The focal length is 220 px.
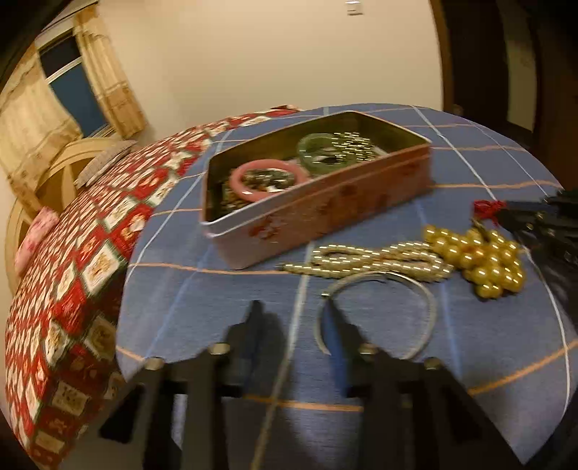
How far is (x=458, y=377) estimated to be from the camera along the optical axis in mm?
76

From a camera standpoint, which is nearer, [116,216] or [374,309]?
[374,309]

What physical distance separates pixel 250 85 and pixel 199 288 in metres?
1.814

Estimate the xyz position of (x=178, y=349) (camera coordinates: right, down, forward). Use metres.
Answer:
(-0.073, 0.066, 0.121)

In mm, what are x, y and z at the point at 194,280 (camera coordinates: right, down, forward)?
(-78, 26, 167)

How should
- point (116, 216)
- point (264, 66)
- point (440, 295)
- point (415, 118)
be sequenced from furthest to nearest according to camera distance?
point (264, 66), point (116, 216), point (415, 118), point (440, 295)

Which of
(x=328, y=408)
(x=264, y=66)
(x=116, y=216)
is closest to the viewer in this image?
(x=328, y=408)

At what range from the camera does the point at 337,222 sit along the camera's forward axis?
0.169m

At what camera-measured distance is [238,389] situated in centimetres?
6.4

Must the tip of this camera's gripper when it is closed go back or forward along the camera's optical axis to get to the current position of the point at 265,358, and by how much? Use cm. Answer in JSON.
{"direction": "back", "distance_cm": 1.8}

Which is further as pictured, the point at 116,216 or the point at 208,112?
the point at 208,112

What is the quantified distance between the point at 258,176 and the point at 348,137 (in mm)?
111

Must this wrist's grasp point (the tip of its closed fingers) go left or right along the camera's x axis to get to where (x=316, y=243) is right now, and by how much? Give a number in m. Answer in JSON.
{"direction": "right", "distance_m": 0.020}

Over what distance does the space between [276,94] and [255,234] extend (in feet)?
5.487

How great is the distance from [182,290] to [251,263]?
0.201 feet

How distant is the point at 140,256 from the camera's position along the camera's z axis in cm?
20.8

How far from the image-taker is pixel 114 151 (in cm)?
128.5

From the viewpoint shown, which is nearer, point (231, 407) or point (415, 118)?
point (231, 407)

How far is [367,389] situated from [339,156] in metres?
0.224

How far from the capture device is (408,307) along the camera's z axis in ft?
0.379

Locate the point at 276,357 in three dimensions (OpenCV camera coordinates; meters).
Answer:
(-0.008, 0.059, 0.112)

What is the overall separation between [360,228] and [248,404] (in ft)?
0.473

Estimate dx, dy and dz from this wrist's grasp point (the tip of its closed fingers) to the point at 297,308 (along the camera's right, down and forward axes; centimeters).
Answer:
(0.4, 0.2, 0.4)

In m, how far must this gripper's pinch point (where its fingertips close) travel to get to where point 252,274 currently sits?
0.047

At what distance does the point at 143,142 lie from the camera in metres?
1.758

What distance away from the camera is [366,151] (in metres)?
0.214

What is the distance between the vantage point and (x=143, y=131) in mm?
1700
